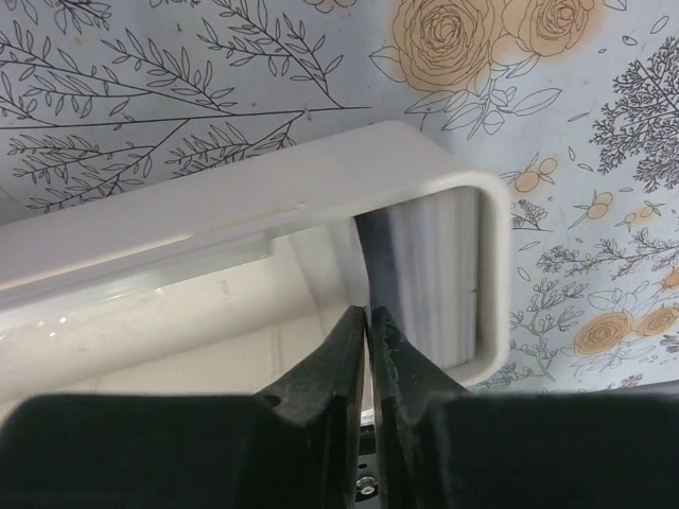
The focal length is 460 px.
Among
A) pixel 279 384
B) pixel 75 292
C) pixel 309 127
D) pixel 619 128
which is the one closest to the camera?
pixel 279 384

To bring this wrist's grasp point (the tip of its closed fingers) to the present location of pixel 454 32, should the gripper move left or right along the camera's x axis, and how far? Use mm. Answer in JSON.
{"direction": "right", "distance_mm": 31}

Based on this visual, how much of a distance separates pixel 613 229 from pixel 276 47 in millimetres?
187

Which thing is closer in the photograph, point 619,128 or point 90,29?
point 90,29

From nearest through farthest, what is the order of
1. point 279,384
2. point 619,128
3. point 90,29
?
point 279,384 → point 90,29 → point 619,128

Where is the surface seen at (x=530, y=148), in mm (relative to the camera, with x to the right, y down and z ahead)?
(82, -45, 191)

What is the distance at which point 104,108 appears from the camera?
0.514 feet

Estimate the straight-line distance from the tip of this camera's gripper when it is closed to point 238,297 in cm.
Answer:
7.4

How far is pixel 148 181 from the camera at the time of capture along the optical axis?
0.571 feet

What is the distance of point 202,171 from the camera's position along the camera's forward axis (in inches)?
6.88

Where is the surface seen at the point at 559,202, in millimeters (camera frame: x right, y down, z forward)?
(104, -25, 210)

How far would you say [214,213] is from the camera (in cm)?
14.1

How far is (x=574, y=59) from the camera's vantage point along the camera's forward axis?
6.69 inches

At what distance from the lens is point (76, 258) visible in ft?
0.447

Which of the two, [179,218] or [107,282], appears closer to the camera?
[107,282]

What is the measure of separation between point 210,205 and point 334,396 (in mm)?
89

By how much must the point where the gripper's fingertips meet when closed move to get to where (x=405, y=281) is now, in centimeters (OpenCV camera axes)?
(1.4, -1.1, 0.8)

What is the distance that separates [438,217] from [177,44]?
9.9 cm

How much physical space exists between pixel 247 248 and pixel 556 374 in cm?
25.7

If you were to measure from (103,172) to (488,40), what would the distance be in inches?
5.74

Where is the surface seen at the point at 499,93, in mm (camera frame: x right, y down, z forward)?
(62, -62, 174)

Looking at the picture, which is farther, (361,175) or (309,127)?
(309,127)

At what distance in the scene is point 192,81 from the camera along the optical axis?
0.510 feet

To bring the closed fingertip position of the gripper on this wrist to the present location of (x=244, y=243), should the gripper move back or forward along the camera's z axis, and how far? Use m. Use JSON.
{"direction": "back", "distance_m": 0.023}

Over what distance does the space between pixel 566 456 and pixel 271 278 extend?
174 mm

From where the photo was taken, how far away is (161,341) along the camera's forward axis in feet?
0.676

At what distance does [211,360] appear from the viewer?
0.681ft
